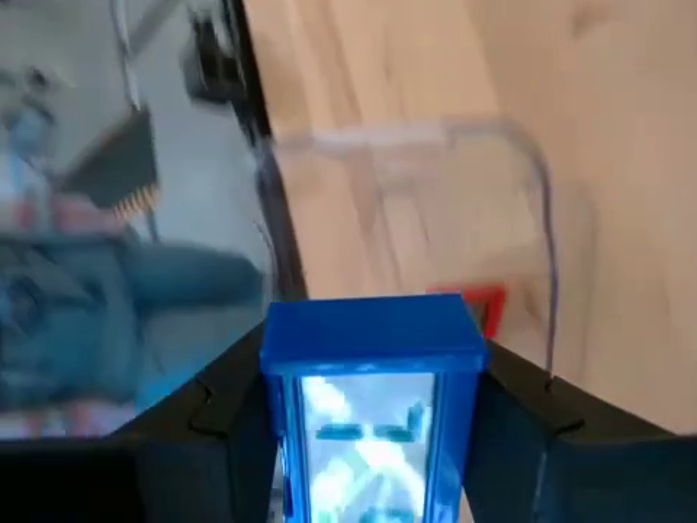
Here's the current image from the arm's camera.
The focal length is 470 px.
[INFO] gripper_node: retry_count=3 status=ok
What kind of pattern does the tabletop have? It has a light brown wood grain with darker streaks.
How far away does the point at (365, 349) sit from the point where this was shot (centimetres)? I'd estimate 7 centimetres.
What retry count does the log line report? The log line reports a retry count of 3.
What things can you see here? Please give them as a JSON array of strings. ["dark gripper fingers", "blue-framed object with a clear front", "light wooden surface", "clear container", "small red object", "blurry background on the left"]
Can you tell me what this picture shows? A dark gripper holds a blue-framed object with a clear, shiny front over a light wooden surface, with a clear container and a small red item on the wood and a blurry room to the left.
